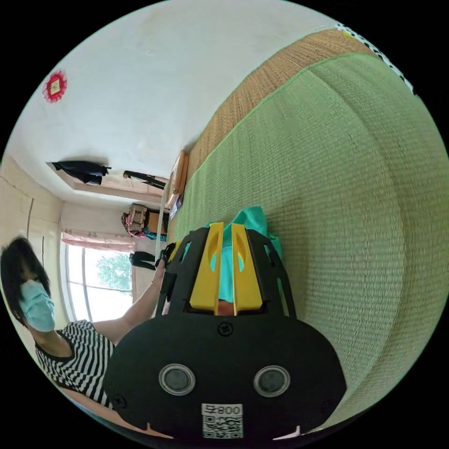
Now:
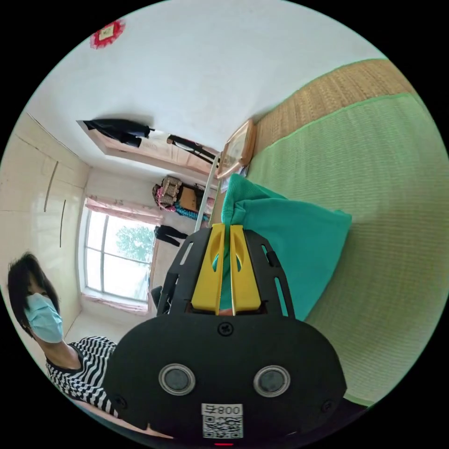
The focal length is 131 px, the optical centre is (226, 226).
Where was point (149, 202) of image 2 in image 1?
[120, 230]
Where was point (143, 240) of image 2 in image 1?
[124, 268]
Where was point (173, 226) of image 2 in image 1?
[147, 250]
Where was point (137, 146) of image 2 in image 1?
[99, 183]
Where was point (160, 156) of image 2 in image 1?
[122, 187]
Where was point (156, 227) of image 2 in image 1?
[131, 254]
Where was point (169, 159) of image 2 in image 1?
[131, 188]
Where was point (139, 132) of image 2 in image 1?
[97, 172]
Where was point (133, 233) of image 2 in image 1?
[113, 263]
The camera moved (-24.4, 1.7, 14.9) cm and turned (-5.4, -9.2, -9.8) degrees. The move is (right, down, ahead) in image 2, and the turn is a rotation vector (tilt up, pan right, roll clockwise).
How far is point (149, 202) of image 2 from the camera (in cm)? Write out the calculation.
Match in image 1: (120, 230)
Lens distortion: too large to triangulate
Depth by eye ~ 280.6 cm
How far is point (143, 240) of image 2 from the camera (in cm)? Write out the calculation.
Match in image 1: (124, 268)
Lens distortion: too large to triangulate
Depth by eye ~ 304.3 cm
